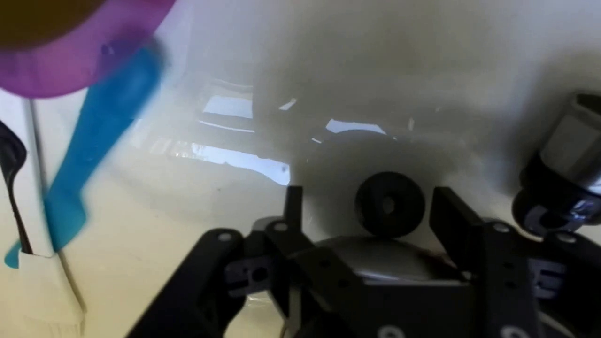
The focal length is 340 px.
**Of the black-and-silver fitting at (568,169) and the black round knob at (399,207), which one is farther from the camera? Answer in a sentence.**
Comparing the black round knob at (399,207) with the black-and-silver fitting at (568,169), the object at greater depth is the black round knob.

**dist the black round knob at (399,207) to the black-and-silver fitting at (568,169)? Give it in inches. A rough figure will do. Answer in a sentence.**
Measured in 3D, the distance from the black round knob at (399,207) to the black-and-silver fitting at (568,169) is 3 inches.

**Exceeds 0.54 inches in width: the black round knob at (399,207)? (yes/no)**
yes

